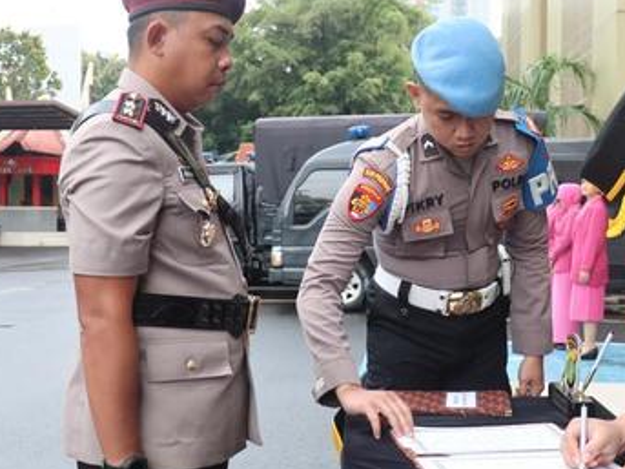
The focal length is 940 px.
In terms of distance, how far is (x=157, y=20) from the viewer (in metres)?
1.95

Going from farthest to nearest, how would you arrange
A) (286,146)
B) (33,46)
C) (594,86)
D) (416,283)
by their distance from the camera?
1. (33,46)
2. (594,86)
3. (286,146)
4. (416,283)

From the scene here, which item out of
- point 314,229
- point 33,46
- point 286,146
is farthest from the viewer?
point 33,46

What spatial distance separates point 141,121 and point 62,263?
19.9 meters

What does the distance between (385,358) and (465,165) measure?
563mm

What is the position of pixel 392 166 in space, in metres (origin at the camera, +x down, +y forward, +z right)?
(-0.17, 2.42, 0.21)

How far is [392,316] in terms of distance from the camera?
8.25ft

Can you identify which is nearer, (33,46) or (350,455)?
(350,455)

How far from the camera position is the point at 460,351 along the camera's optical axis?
2500 millimetres

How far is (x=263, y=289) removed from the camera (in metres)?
13.8

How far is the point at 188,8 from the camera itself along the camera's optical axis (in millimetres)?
1948

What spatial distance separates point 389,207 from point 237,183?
11510 millimetres

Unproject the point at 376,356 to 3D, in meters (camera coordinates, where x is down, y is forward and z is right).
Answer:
(0.34, 2.58, 0.18)

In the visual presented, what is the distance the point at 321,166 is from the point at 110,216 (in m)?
10.1

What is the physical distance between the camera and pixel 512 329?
8.64ft

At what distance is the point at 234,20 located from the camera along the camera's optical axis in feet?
6.71

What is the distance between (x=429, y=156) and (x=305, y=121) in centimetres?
1168

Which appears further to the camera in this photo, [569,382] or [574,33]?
[574,33]

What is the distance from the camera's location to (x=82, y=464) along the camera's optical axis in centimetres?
192

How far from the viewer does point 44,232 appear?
2922 cm

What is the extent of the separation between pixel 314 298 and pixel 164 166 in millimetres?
610

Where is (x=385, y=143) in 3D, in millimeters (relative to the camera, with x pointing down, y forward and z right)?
(-241, 2478, 193)

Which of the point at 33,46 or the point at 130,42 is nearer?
the point at 130,42
